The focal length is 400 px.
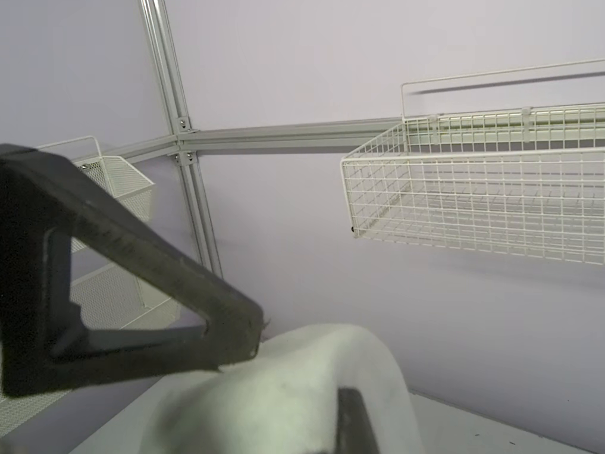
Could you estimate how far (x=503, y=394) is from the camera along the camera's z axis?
0.57m

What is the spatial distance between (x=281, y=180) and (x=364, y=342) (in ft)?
1.92

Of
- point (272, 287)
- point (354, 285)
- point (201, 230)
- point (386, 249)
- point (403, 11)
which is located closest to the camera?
point (403, 11)

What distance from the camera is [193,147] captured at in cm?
78.4

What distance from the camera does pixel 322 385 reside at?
8.6 centimetres

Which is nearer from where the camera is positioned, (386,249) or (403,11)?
(403,11)

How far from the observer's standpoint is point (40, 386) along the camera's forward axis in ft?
0.41

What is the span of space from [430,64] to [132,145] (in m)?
0.54

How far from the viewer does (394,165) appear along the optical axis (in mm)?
493

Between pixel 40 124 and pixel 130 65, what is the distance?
18.0 cm

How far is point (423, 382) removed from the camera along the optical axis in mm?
647

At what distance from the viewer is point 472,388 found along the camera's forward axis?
59.4 cm

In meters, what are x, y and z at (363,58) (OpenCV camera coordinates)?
(0.082, -0.210, 0.508)

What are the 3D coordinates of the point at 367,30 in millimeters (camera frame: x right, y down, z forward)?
(85, -238, 491)

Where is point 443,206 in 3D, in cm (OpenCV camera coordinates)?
(18.5, -2.6, 50.9)

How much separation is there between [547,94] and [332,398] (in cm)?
43.0

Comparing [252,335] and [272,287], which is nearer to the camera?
[252,335]

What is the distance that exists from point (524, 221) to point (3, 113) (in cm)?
71.8

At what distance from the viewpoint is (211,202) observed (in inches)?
32.89

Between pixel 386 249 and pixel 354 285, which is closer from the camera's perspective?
pixel 386 249

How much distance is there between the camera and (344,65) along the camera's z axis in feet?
1.74

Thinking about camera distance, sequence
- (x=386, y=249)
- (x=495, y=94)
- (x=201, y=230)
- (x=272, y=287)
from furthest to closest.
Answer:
(x=201, y=230) → (x=272, y=287) → (x=386, y=249) → (x=495, y=94)

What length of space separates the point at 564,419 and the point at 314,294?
39.9 cm
